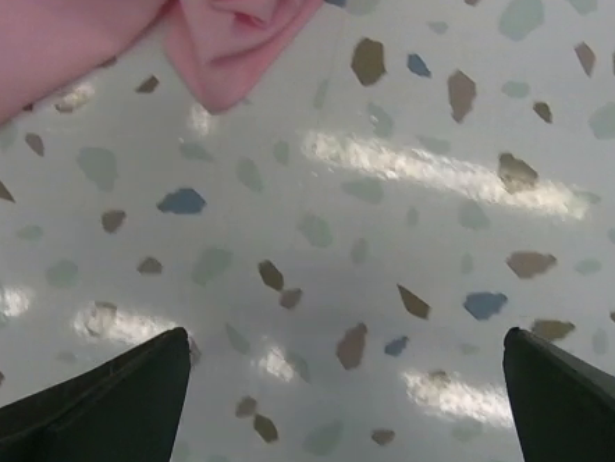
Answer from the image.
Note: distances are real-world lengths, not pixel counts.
Please compute the straight-line distance between pixel <107, 10> and pixel <125, 316>.
roughly 0.124m

Not the pixel distance, the real one: how far is pixel <530, 71> from pixel <10, 6>?
roughly 0.214m

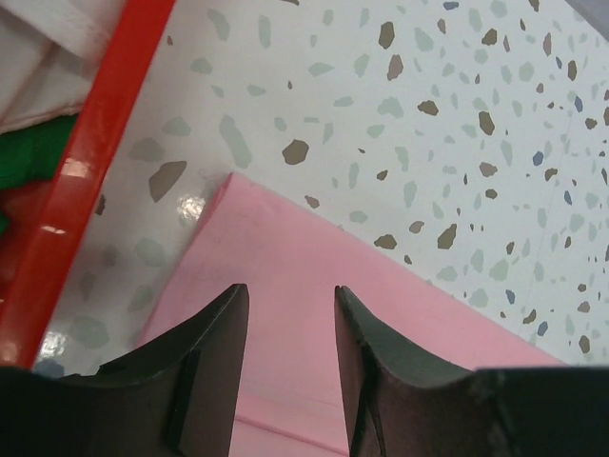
Please compute the straight-line distance between pixel <412, 28> and pixel <530, 147>.
roughly 0.153m

Not the pixel distance, the real one: how far is pixel <393, 158> from pixel <119, 210>?
roughly 0.180m

